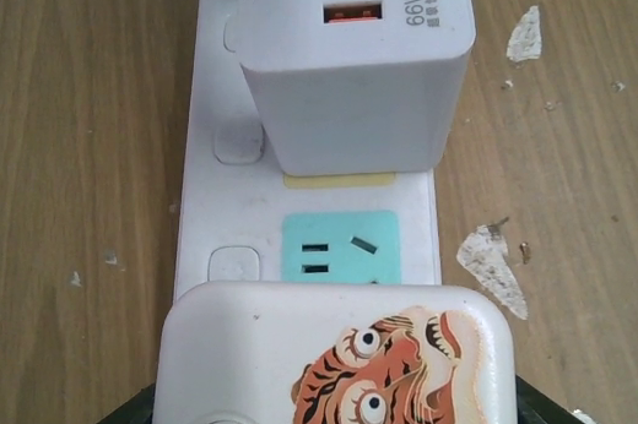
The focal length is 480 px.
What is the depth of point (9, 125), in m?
0.194
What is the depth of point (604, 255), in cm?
16.6
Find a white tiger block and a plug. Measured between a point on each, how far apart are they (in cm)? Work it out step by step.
White tiger block: at (315, 403), depth ≈ 7.2 cm
Plug: at (353, 48), depth ≈ 10.0 cm
Offset in the image plane ≈ 6.5 cm
Depth offset = 10.0 - 7.2 = 2.8 cm
Total distance = √(offset in the image plane² + depth offset²) = √(6.5² + 2.8²) = 7.1 cm
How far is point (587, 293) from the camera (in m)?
0.162
